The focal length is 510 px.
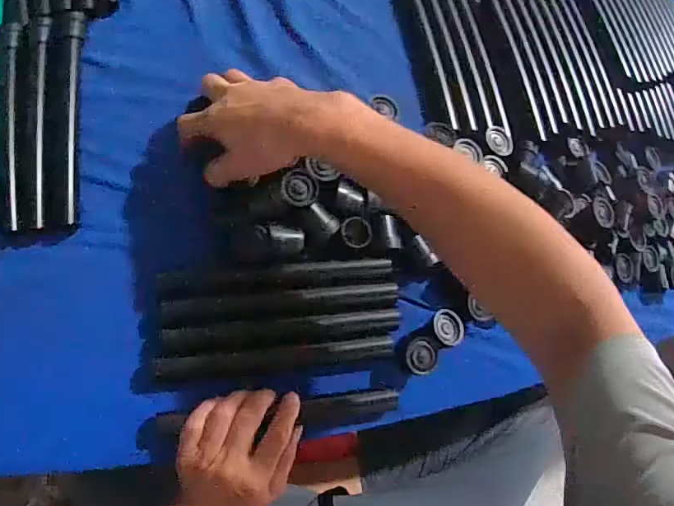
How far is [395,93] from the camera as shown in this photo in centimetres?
54.4

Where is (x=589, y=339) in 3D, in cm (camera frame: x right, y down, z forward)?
(15.1, 4.5, 26.6)

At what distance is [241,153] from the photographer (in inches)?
15.10

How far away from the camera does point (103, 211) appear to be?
426 mm

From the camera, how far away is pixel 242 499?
379mm

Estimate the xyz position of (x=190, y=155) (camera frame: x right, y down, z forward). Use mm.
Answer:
(-134, -93, 452)

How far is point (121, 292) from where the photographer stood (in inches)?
16.40

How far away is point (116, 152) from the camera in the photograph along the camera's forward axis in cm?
44.1

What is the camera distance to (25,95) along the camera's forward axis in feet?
1.361

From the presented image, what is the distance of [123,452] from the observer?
39.0 cm

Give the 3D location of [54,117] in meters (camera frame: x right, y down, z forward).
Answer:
(-0.262, -0.138, 0.418)

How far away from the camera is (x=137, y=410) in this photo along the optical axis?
40.0 cm
